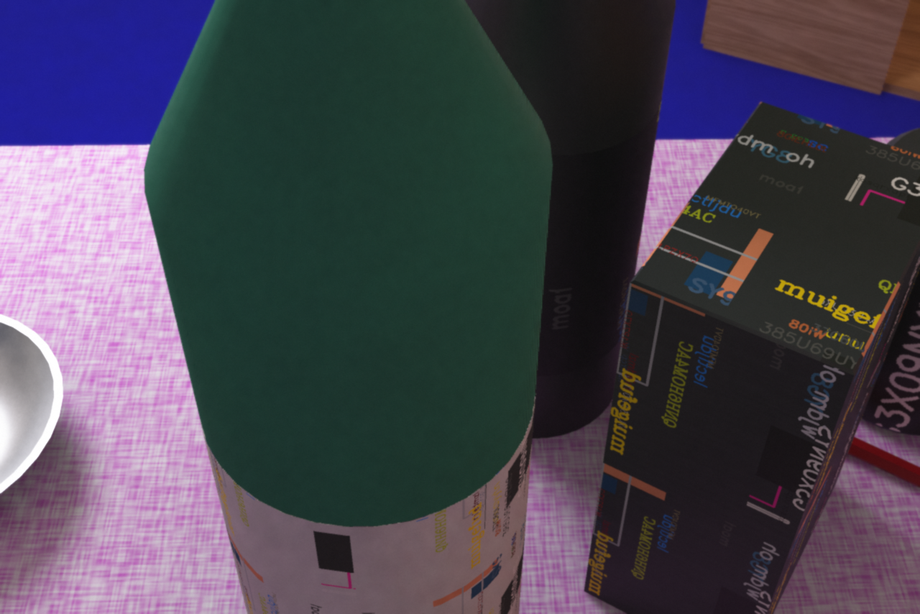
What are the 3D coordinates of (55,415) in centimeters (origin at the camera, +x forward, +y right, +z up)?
(48.0, -15.9, -4.3)

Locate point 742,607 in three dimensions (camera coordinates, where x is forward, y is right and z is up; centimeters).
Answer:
(40.4, 9.4, -10.0)

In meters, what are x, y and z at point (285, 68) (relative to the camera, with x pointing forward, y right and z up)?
(0.221, -0.032, 0.043)

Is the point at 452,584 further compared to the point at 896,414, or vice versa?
the point at 896,414

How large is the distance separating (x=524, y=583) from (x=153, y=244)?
0.250 metres

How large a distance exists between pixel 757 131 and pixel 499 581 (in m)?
0.159

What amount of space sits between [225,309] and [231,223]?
2.0 cm

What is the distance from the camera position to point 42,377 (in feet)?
1.647

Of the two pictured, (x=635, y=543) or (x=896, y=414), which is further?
(x=896, y=414)

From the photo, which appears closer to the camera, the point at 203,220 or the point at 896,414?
the point at 203,220

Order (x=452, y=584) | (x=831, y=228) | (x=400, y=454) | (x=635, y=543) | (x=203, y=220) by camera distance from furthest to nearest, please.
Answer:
(x=635, y=543), (x=831, y=228), (x=452, y=584), (x=400, y=454), (x=203, y=220)

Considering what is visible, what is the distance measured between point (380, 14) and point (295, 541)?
140mm

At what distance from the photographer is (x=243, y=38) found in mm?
224

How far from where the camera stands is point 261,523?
0.303 m

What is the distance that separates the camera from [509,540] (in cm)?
33.4

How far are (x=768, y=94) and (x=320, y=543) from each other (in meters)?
1.528

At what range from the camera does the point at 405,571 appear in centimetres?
30.7

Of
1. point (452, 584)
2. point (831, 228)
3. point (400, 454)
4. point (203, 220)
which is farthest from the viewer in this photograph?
point (831, 228)

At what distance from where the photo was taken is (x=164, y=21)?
71.93 inches

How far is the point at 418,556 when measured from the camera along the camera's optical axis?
0.998 feet

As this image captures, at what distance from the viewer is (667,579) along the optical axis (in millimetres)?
418

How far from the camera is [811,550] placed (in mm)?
466

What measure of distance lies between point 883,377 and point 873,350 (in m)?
0.147
